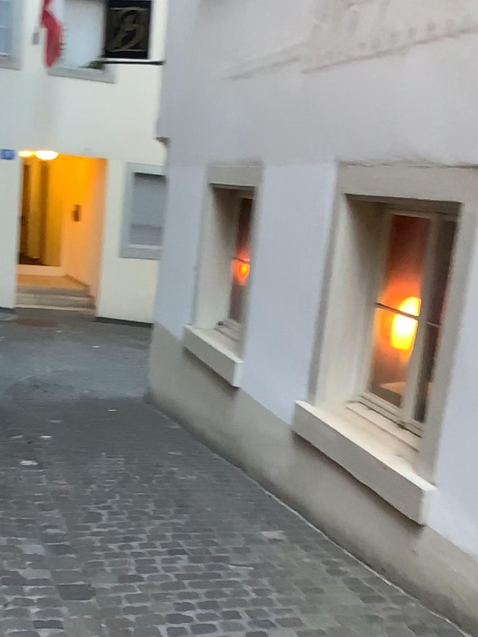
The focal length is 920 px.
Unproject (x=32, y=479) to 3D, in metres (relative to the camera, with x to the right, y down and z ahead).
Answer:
(-1.10, 0.86, 4.84)

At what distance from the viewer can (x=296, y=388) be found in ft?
15.9

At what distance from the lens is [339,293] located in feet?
14.8

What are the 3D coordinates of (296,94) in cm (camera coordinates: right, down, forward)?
(30, -119, 507)

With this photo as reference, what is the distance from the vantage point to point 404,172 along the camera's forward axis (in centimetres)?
386

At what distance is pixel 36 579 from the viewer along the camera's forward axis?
3.39m

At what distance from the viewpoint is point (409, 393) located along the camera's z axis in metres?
4.24

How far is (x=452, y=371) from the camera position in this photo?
11.1 feet

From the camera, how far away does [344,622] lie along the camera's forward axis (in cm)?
317

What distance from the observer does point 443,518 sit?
3.33 metres

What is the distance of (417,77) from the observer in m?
3.80

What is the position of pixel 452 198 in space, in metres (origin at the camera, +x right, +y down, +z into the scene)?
(0.79, -0.44, 3.52)
